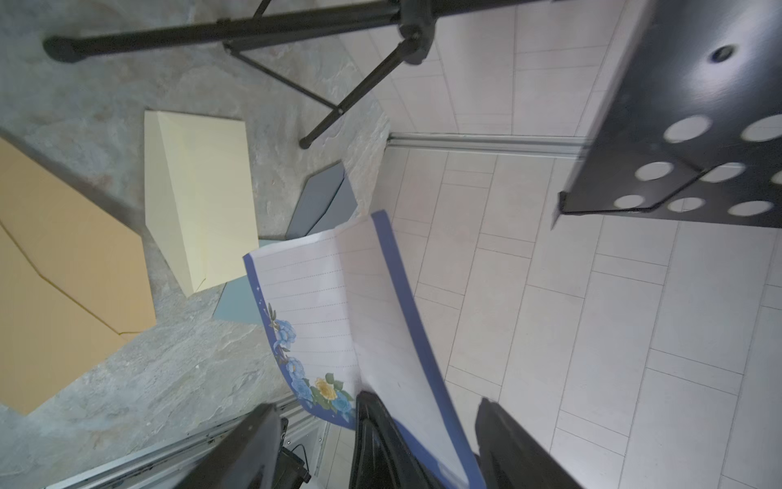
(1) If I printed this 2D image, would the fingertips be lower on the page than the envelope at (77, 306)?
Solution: Yes.
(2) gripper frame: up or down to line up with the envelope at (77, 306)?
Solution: You'd move down.
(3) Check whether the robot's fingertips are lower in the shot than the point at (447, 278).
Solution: Yes.
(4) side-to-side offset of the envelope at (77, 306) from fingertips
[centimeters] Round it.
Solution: Approximately 32 cm left.
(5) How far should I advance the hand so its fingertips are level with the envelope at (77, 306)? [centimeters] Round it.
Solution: About 17 cm, forward only.
